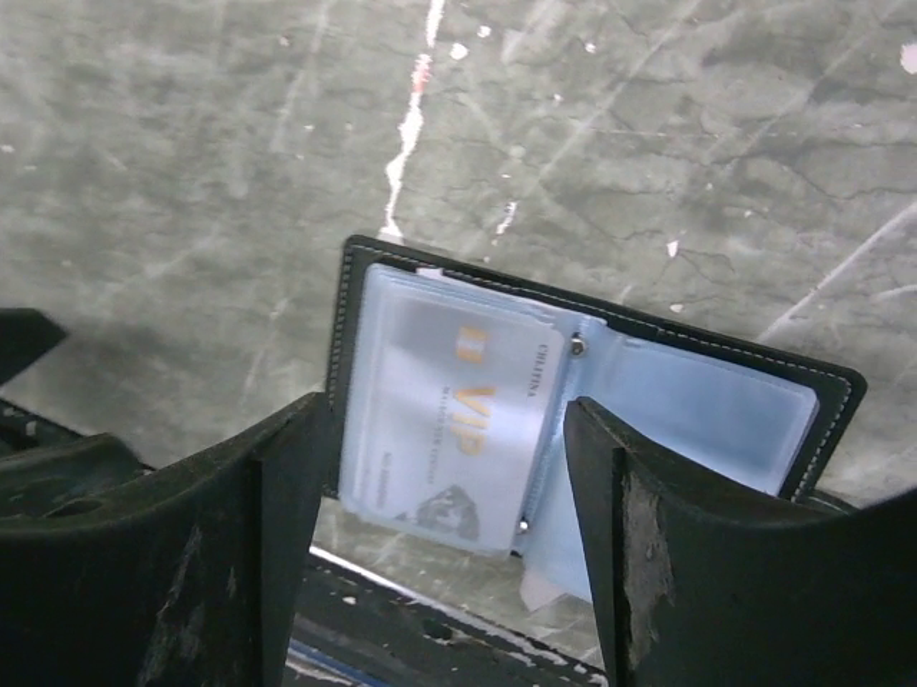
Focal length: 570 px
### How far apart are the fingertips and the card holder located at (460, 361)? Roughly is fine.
28 millimeters

